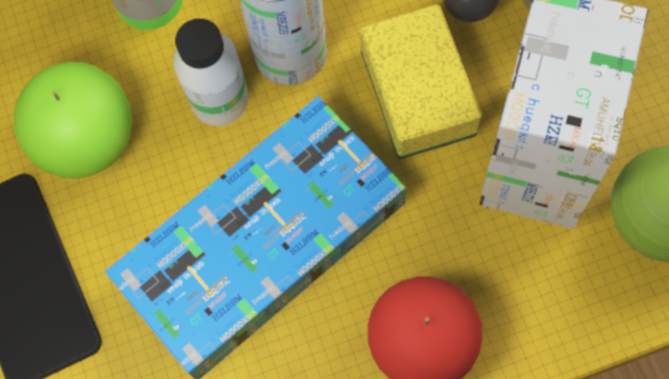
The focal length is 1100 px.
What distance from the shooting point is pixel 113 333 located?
29.14 inches

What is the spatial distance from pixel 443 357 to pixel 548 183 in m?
0.12

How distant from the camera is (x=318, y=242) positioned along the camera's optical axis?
0.72 m

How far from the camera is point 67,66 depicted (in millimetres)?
733

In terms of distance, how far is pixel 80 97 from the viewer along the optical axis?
718 mm

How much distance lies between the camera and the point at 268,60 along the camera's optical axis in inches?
29.73

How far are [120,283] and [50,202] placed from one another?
10.0 cm

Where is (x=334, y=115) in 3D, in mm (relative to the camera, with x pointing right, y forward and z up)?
(0, 744, 50)

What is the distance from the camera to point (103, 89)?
728 mm

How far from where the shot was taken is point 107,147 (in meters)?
0.73

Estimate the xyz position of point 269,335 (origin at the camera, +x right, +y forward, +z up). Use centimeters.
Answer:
(-4.3, 73.5, -9.8)

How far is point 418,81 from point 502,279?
0.14 metres

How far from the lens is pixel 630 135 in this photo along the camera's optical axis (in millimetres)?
769

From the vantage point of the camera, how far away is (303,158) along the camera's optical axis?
735 millimetres

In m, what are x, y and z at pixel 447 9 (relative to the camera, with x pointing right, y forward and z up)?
(0.080, 0.789, 0.129)
